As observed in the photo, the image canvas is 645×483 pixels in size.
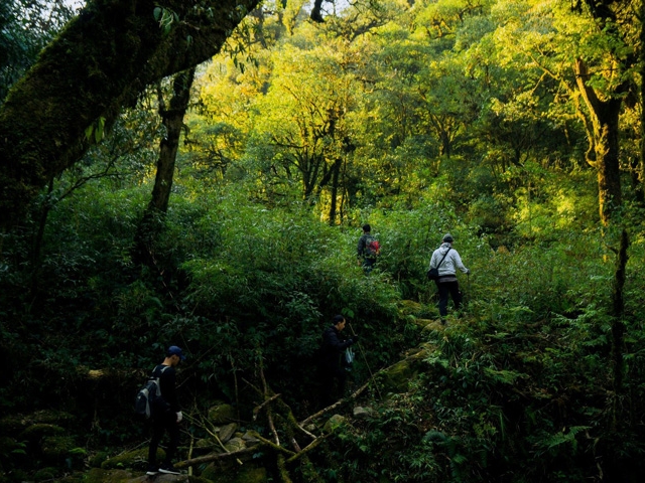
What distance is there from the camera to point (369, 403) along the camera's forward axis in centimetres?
798

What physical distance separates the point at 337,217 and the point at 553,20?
12753mm

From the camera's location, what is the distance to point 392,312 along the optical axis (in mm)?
10216

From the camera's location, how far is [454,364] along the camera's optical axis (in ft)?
25.4

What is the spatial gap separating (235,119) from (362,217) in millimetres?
11689

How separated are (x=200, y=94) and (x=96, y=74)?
35.9 feet

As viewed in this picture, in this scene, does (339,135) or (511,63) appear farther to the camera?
(339,135)

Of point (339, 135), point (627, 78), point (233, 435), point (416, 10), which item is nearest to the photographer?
point (233, 435)

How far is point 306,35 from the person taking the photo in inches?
1215

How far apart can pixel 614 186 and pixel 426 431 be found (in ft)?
35.5

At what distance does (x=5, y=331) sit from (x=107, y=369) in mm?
1840

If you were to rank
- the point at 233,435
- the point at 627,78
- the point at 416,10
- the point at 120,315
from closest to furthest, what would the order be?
the point at 233,435, the point at 120,315, the point at 627,78, the point at 416,10

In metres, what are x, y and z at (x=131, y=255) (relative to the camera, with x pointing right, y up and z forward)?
(-4.34, -0.31, 9.97)

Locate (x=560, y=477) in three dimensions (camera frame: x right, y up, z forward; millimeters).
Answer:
(3488, -3457, 6342)

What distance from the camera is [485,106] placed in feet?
68.4

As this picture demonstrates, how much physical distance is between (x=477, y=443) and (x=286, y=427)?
9.92 ft

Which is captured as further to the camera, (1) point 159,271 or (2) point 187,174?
(2) point 187,174

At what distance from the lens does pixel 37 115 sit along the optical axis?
101 inches

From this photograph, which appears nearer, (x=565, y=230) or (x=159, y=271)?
(x=159, y=271)

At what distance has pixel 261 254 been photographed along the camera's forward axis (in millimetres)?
9501

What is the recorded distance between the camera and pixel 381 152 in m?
26.6

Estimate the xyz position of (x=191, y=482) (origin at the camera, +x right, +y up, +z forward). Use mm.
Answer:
(-1791, -3316, 6018)

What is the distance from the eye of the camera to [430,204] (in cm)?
1475
